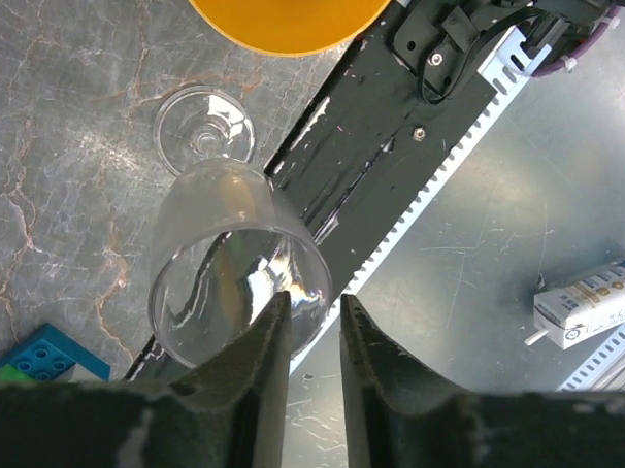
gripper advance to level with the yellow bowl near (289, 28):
0.074 metres
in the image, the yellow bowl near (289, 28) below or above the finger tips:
above
